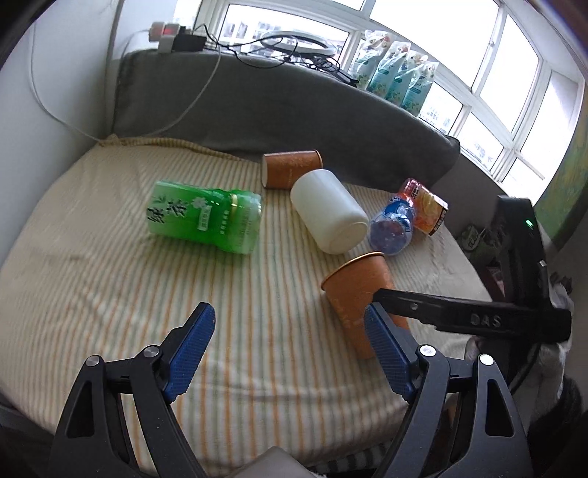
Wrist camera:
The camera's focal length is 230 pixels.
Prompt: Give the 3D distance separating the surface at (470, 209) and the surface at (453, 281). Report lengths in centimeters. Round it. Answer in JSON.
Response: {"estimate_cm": 46}

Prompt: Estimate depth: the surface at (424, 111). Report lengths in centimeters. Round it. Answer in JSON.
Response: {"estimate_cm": 106}

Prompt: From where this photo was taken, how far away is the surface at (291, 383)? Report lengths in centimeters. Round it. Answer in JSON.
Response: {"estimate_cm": 16}

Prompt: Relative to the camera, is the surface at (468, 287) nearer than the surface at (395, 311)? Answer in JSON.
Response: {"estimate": false}

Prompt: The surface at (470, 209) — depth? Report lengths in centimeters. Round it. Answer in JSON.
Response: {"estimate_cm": 59}

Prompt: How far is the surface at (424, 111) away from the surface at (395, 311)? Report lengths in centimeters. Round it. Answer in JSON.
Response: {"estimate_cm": 148}

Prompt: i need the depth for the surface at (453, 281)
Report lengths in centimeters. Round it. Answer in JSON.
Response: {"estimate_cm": 33}

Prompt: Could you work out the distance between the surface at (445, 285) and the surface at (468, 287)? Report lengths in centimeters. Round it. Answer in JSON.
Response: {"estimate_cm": 8}

